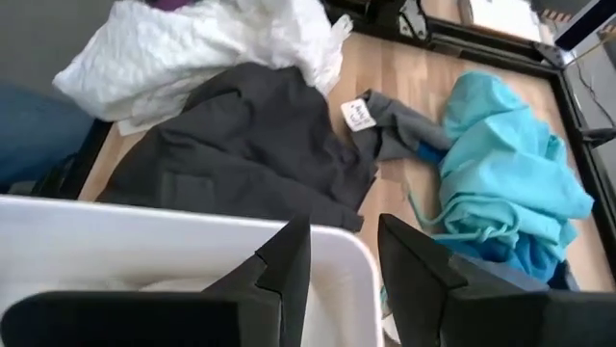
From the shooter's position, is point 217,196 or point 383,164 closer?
point 217,196

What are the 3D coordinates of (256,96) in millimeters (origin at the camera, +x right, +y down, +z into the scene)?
(-59, -83, 333)

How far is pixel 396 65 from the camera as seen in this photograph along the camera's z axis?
0.546 meters

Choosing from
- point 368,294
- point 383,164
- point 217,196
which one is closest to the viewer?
point 368,294

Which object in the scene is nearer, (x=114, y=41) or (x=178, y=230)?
(x=178, y=230)

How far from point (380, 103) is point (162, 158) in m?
0.295

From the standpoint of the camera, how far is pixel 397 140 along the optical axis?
1.467ft

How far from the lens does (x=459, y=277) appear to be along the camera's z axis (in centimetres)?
6.4

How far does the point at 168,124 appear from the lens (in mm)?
301

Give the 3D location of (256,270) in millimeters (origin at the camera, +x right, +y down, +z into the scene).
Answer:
(-12, 20, 66)

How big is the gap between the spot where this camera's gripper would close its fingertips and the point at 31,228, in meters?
0.163

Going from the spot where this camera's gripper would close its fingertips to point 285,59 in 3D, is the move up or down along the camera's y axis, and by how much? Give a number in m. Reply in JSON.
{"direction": "up", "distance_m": 0.149}

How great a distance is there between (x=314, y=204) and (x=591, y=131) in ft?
1.727

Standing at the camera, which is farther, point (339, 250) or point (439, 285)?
point (339, 250)

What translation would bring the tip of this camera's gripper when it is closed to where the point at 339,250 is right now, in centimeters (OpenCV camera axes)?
(0.4, 2.1, 5.5)

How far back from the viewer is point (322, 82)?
15.24 inches

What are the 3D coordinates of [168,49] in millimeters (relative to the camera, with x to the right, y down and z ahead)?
(-159, -139, 344)

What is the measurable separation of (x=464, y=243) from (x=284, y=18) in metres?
0.336

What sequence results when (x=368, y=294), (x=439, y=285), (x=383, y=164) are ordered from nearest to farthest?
(x=439, y=285), (x=368, y=294), (x=383, y=164)

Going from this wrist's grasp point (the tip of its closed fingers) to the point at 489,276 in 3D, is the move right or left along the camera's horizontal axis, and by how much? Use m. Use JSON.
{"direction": "right", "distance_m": 0.026}

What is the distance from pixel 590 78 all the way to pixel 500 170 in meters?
2.546

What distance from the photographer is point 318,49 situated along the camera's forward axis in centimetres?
36.4

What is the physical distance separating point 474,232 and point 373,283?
0.918ft

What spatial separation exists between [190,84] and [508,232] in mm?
417

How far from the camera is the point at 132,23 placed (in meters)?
0.346

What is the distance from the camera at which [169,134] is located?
30.2cm

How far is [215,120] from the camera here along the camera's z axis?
0.318m
